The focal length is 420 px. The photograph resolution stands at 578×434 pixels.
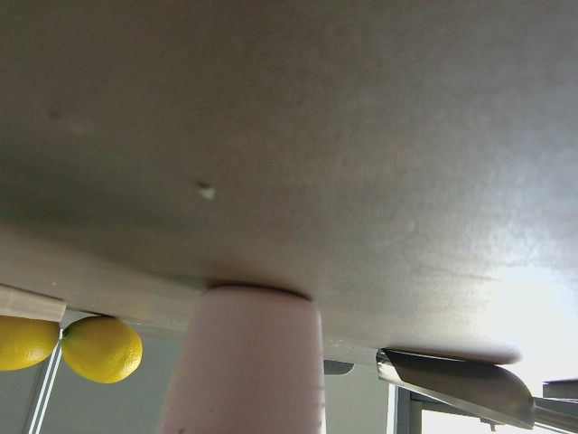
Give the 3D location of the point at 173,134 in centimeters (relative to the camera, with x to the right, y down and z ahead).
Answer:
(-1.8, -1.2, 6.4)

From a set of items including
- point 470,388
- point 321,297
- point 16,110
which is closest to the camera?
point 16,110

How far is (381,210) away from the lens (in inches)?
3.19

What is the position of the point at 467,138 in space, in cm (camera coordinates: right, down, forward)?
(2.3, -1.0, 5.5)

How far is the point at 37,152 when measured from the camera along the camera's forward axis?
0.076 metres

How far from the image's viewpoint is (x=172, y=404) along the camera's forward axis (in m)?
0.153

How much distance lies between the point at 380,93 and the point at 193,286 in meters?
0.158

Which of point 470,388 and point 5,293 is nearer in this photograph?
point 5,293

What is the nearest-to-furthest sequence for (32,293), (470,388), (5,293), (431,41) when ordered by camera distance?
(431,41)
(5,293)
(32,293)
(470,388)

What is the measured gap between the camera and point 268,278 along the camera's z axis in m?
0.154

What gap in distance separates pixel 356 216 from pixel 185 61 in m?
0.049

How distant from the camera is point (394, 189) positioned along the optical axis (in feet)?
0.236

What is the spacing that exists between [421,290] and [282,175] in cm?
8.9

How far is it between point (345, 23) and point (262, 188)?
43 millimetres

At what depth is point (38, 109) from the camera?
62mm

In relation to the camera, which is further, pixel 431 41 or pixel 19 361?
pixel 19 361

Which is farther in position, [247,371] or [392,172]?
[247,371]

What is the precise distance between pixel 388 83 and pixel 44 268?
0.202 m

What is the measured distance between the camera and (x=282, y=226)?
9.8 cm

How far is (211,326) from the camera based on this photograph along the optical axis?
0.162 meters

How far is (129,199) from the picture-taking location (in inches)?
3.70

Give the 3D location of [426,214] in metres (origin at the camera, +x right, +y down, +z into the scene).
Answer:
(0.026, 0.000, 0.081)

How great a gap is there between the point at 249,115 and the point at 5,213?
9.8 cm
